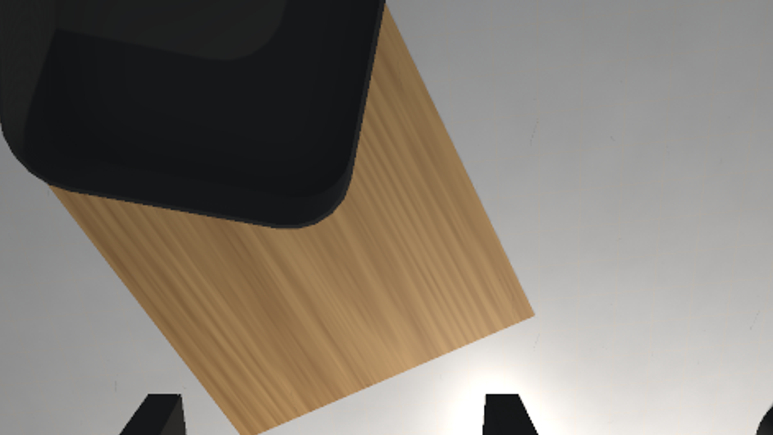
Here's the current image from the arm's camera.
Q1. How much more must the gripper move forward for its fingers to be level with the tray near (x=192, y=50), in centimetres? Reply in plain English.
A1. The fingertips would draw even with the tray near (x=192, y=50) after a forward move of 19.8 cm.

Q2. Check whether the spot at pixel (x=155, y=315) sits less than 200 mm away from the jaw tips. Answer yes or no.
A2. no

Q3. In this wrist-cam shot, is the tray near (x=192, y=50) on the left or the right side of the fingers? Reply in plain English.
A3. Measured against the claw, the tray near (x=192, y=50) lies left.

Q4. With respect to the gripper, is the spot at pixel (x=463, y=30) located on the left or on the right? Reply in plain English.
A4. The spot at pixel (x=463, y=30) is positioned to the gripper's right.

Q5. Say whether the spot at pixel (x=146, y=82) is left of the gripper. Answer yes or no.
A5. yes

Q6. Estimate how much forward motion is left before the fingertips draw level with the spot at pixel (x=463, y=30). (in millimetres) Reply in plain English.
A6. In the pointing direction, the distance still to close between the jaws and the spot at pixel (x=463, y=30) is 201 mm.

